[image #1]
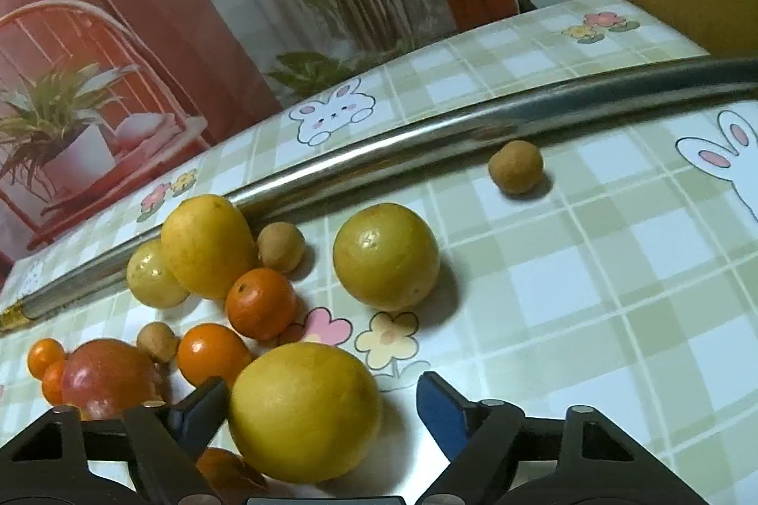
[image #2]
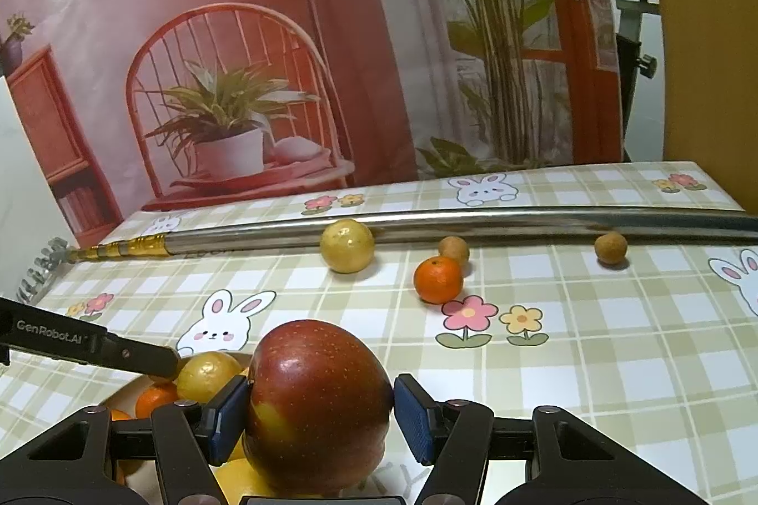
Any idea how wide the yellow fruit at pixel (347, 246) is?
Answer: Somewhere near 4.9 cm.
